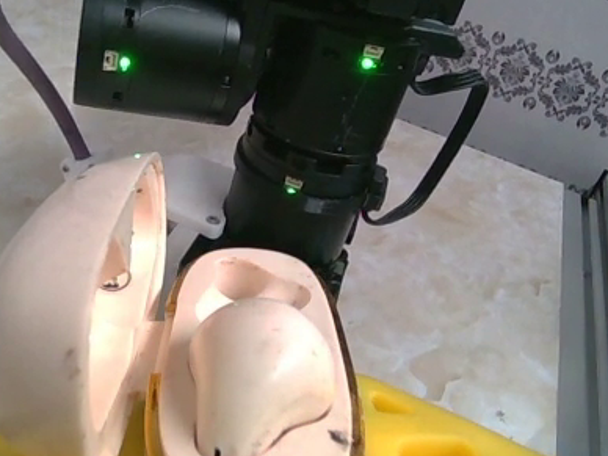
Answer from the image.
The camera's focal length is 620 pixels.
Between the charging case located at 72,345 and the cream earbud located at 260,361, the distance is 0.02 m.
